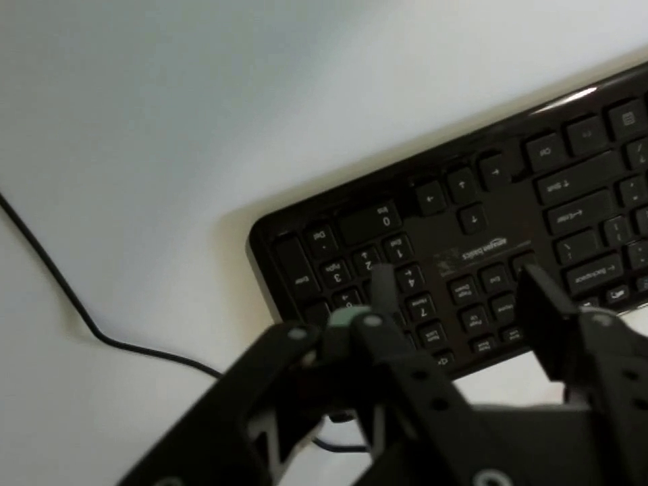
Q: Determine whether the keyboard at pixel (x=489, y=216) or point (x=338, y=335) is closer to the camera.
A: Point (x=338, y=335) is closest.
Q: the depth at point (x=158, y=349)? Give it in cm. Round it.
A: 31 cm or so.
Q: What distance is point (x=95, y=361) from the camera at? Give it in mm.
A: Looks like 317 mm.
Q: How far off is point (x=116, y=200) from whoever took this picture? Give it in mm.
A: Point (x=116, y=200) sits about 286 mm away.
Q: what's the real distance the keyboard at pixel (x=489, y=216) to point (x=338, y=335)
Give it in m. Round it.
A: Close to 0.17 m.
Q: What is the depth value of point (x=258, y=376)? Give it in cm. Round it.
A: It's about 10 cm away.
